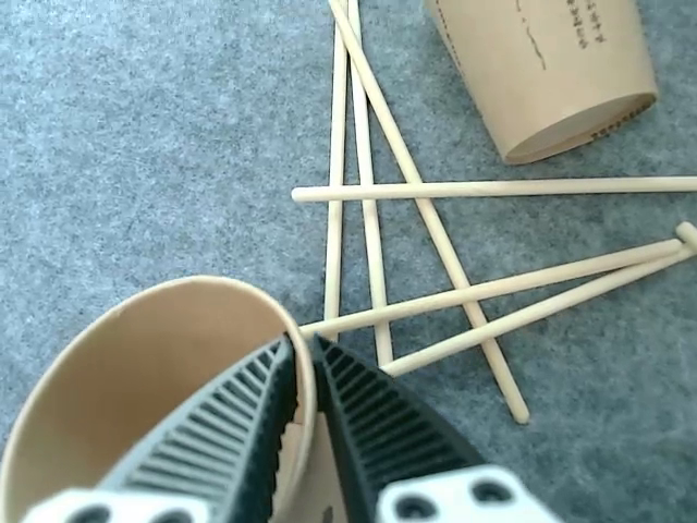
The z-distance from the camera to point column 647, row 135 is 6.5 inches.
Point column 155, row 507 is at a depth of 2.7 inches.
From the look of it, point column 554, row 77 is 5.2 inches from the camera.
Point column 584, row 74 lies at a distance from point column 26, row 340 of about 7.6 inches.
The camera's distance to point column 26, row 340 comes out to 6.7 inches.
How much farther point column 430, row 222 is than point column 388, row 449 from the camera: 2.9 inches.
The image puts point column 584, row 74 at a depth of 5.1 inches.
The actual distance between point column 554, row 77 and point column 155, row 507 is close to 5.2 inches.
